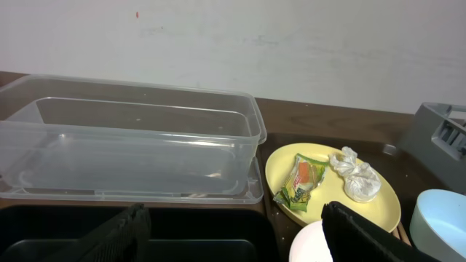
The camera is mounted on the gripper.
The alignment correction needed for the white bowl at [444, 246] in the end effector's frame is 21.2 cm right and 13.6 cm down.
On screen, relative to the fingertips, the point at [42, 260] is lower.
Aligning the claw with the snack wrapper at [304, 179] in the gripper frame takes 10.4 cm right and 14.6 cm down.
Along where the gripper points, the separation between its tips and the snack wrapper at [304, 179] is 21.3 cm.
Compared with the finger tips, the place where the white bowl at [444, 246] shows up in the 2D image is lower.
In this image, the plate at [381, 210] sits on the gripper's right.
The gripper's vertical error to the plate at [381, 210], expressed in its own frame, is 16.4 cm down.
